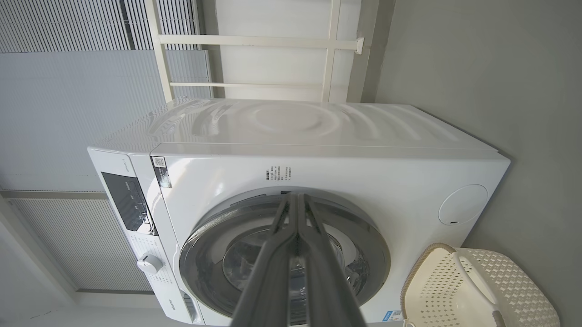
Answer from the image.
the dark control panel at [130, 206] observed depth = 16.4 in.
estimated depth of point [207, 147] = 15.3 in.
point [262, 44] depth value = 36.2 in.
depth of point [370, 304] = 23.0 in.
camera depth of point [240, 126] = 18.6 in.
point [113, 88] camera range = 39.7 in.
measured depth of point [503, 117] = 16.2 in.
